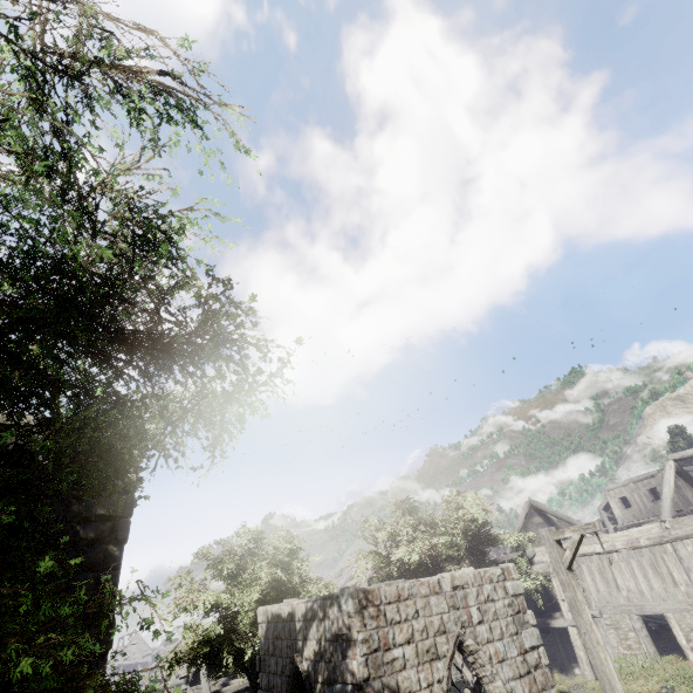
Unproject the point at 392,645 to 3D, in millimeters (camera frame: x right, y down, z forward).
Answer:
(1022, 6760, 8350)

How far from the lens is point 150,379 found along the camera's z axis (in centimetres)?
384

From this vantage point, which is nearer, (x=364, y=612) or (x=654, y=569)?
(x=364, y=612)

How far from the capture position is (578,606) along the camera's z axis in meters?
8.46

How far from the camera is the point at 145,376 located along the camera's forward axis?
3.85 m

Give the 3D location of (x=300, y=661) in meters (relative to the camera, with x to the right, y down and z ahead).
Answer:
(-1.23, 8.24, 9.58)

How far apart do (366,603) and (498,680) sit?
400cm

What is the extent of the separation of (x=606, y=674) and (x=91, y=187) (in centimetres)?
1199

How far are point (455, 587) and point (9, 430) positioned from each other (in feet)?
35.2

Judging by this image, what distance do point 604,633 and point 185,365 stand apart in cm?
2394

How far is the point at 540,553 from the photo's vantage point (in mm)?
21344

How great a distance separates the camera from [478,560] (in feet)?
62.6

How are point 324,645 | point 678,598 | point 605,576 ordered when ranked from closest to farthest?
point 324,645 → point 678,598 → point 605,576

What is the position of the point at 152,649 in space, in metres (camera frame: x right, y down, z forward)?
(-39.35, 61.28, 73.47)

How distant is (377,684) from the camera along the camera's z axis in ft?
25.5

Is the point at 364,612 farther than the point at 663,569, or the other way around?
the point at 663,569

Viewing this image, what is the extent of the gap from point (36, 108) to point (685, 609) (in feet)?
80.5

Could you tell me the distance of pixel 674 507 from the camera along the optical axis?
1124 inches

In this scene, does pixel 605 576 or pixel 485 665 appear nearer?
pixel 485 665

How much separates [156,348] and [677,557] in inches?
890

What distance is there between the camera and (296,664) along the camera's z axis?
9.73 metres

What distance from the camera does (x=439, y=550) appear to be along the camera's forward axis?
1761cm

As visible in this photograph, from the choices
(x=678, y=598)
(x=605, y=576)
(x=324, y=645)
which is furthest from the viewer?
(x=605, y=576)
